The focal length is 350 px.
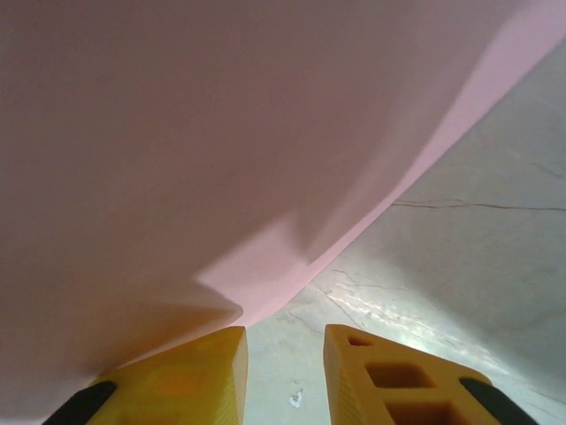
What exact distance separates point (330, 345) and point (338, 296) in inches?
1.77

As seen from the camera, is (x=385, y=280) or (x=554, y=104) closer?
(x=554, y=104)

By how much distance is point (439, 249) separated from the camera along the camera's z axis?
0.101 metres

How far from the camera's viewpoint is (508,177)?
0.287 ft

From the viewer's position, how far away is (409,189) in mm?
104

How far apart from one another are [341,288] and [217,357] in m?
0.063

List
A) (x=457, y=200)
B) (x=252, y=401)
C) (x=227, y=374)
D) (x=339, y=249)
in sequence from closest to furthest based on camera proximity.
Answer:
(x=227, y=374), (x=457, y=200), (x=339, y=249), (x=252, y=401)

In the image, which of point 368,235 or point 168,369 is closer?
point 168,369

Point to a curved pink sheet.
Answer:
(222, 133)

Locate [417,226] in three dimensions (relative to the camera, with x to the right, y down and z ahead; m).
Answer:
(0.042, 0.004, 0.104)

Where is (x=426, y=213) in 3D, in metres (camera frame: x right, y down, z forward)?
(0.043, 0.000, 0.102)

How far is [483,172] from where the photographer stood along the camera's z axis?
0.091 metres

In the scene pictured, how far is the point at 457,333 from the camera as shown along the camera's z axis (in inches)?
3.98

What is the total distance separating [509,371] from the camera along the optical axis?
94 millimetres

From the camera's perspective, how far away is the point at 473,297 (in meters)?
0.097

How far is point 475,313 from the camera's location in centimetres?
9.7

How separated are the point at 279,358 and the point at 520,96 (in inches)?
4.97
